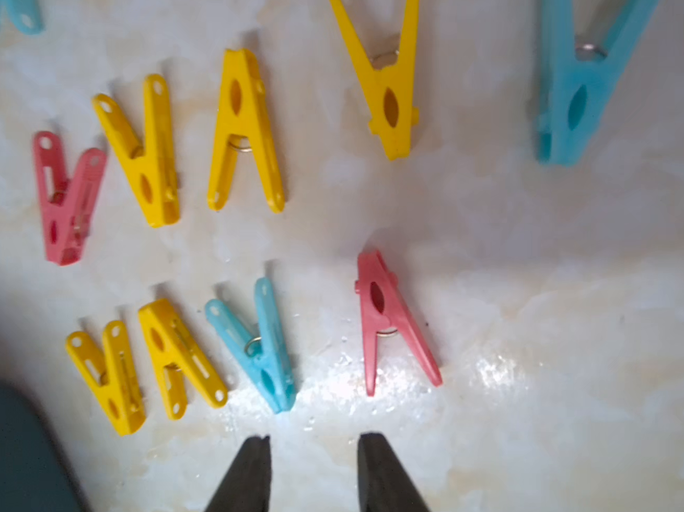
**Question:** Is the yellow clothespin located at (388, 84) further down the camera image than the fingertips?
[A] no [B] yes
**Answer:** A

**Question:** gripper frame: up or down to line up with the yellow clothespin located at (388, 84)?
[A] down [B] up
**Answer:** B

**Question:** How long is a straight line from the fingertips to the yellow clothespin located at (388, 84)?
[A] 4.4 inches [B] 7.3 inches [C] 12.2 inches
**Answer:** A

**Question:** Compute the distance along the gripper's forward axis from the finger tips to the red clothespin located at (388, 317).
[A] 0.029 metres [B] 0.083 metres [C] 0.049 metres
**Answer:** C

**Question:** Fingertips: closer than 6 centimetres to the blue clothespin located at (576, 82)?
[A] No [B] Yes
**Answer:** A

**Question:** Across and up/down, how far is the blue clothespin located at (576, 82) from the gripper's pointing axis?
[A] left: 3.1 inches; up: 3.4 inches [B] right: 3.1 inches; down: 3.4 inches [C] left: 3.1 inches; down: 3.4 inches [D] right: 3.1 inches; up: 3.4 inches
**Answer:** D

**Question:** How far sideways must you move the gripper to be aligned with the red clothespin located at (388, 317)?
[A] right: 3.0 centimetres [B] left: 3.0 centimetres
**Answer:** A

